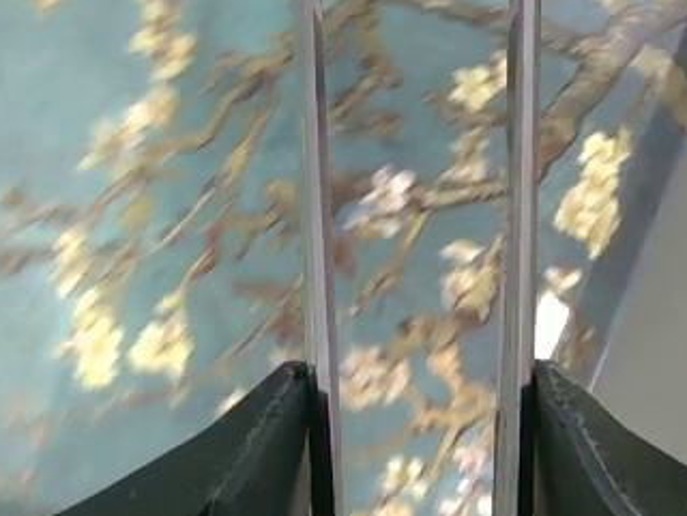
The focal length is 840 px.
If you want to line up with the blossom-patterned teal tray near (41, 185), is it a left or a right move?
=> left
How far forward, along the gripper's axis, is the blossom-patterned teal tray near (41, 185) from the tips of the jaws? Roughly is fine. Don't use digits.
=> five inches
